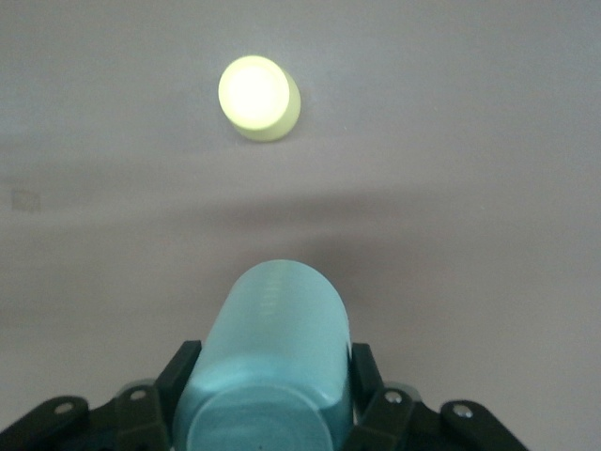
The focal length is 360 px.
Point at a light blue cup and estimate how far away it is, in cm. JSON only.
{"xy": [268, 389], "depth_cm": 10.9}
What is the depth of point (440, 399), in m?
0.45
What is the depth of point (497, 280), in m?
0.41
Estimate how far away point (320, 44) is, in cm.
35.3
